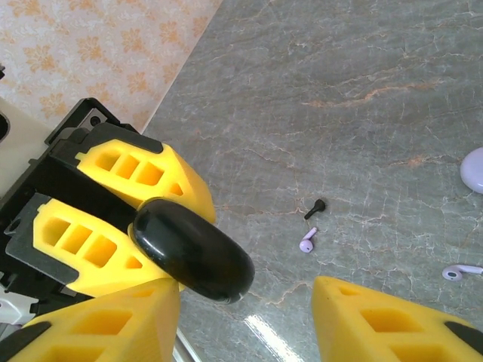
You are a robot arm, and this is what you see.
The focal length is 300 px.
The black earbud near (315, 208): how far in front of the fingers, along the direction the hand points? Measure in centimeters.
25.1 cm.
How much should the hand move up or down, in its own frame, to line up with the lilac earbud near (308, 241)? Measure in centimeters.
Down by 15.9 cm.
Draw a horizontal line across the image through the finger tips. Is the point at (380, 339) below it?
Yes.
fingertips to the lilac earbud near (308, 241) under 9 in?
No.
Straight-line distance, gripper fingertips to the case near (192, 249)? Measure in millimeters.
21 mm.
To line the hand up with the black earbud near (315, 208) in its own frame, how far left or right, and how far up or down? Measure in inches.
Right by 3.5 in / down by 4.9 in.
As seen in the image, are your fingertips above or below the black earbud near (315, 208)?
Below.
